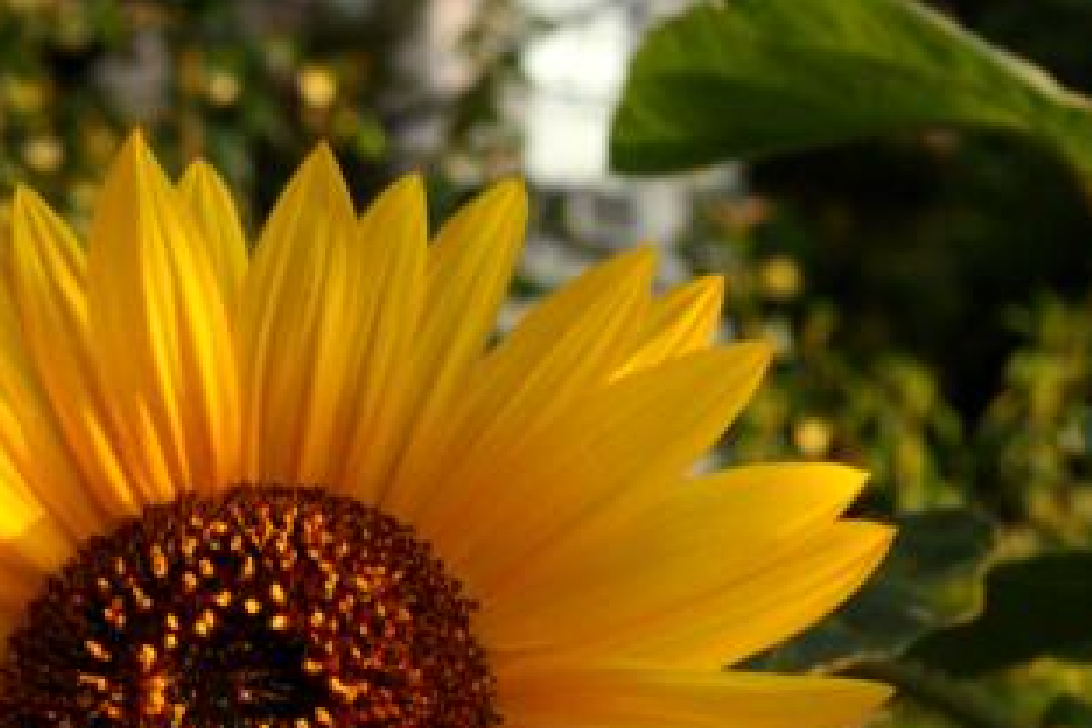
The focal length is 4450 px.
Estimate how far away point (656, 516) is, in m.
0.517
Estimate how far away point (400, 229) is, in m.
0.527
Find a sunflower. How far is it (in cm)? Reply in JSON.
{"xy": [246, 715], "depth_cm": 53.7}
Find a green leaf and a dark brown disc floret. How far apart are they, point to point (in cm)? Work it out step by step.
Green leaf: pixel (901, 593), depth ≈ 63.9 cm
Dark brown disc floret: pixel (243, 719), depth ≈ 53.5 cm
Difference in the image plane ≈ 9.5 cm
Depth difference = 63.9 − 53.5 = 10.4 cm
Straight-line distance = √(difference in the image plane² + depth difference²) = √(9.5² + 10.4²) = 14.1 cm
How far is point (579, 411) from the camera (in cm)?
52.3
